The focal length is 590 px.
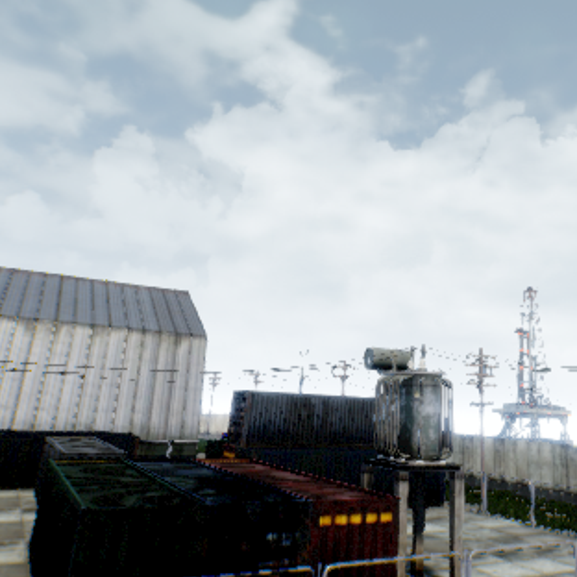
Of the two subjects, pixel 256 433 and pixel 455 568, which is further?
pixel 256 433

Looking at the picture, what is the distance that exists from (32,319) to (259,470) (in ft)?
125

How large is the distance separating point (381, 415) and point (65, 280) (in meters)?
53.3

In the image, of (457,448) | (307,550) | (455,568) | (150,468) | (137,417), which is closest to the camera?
(307,550)

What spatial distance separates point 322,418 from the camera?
122 feet

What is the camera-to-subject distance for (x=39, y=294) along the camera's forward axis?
61599 millimetres

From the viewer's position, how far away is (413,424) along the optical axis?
19810 mm

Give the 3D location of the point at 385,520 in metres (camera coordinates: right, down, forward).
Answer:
(2.78, 6.10, 16.66)

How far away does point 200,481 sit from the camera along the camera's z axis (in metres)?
20.3

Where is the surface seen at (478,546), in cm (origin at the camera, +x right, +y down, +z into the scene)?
(825, 1079, 2581)

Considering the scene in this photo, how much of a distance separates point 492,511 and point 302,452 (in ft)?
38.1

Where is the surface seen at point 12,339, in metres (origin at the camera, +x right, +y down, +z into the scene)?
(-21.88, 3.65, 54.96)

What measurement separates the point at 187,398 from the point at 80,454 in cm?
2998

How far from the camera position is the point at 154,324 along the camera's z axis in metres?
61.0

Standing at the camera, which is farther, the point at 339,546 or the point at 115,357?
the point at 115,357

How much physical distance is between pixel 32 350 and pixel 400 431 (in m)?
42.5

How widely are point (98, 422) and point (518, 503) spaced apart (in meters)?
34.7

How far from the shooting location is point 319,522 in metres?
15.9

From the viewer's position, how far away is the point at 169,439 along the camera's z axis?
186 feet

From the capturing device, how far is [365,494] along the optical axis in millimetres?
18120

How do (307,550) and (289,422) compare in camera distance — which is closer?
(307,550)

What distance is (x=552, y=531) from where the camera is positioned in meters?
29.2

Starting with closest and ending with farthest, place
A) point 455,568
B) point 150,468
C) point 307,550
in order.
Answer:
point 307,550 < point 455,568 < point 150,468
